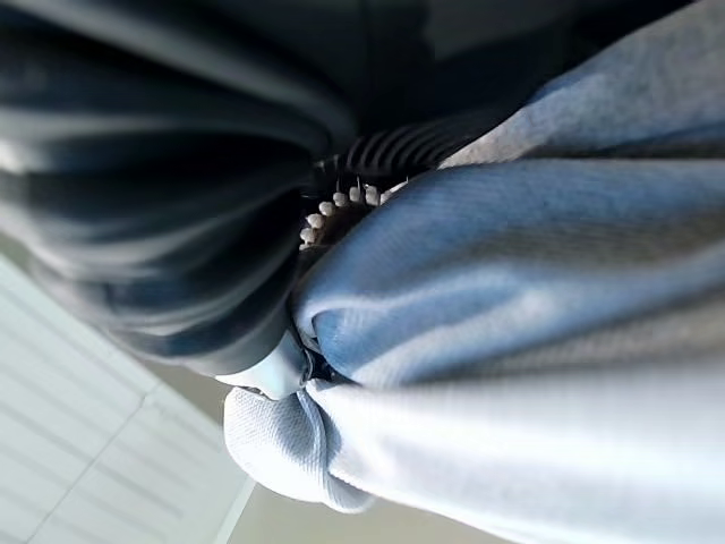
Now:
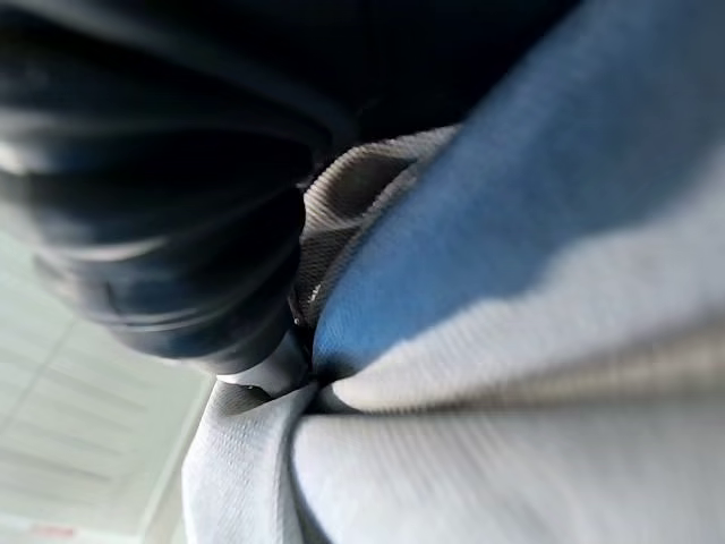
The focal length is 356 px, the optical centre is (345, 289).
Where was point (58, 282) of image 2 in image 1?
on the gripper
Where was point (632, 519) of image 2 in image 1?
out of view
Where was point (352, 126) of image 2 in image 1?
on the gripper
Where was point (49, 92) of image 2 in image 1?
on the gripper
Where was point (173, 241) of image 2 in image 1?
on the gripper
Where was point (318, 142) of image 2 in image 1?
on the gripper
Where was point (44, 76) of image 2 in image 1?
on the gripper
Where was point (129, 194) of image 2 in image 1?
on the gripper
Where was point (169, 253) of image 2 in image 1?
on the gripper
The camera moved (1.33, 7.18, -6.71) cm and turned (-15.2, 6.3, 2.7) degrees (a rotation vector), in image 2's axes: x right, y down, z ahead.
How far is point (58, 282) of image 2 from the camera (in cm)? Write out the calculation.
Match in image 1: it moves with the camera, so can't triangulate
Depth by eye ~ 6.5 cm
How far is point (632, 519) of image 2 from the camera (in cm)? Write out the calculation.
Match in image 1: out of view, so can't triangulate
Depth by eye ~ 5.3 cm
